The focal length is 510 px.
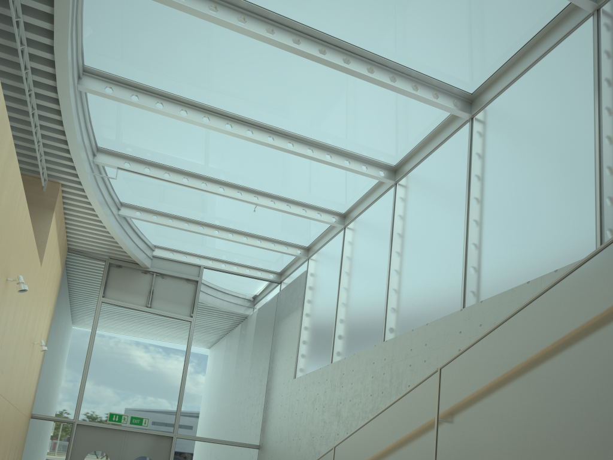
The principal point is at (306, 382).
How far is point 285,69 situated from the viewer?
598 cm

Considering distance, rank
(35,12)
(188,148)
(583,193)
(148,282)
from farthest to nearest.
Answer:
(148,282) > (188,148) > (35,12) > (583,193)

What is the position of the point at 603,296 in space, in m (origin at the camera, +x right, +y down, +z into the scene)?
(1.36, -0.39, 2.33)

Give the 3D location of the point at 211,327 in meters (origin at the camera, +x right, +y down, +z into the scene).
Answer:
(-2.17, -1.26, 11.65)

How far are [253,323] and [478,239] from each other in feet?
23.3

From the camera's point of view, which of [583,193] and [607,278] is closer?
[607,278]

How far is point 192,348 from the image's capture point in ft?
37.4

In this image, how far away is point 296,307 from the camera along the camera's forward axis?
11.0 m

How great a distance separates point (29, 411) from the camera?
31.0 feet

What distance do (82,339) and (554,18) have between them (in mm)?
9364

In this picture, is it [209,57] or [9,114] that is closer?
[209,57]

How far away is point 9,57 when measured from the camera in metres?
5.38

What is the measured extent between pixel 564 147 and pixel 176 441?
879 cm

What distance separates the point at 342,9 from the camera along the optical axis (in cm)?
514

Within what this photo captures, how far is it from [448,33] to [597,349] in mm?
4661

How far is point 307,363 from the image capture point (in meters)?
9.90

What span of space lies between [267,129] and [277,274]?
18.1ft

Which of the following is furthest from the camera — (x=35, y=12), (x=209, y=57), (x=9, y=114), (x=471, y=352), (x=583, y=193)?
(x=9, y=114)

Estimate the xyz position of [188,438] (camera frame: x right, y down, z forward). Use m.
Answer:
(-2.56, 1.21, 11.03)

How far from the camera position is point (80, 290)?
1065 centimetres

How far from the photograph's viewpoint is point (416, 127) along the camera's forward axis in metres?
6.86

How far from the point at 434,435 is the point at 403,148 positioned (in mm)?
5535

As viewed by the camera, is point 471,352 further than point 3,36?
No
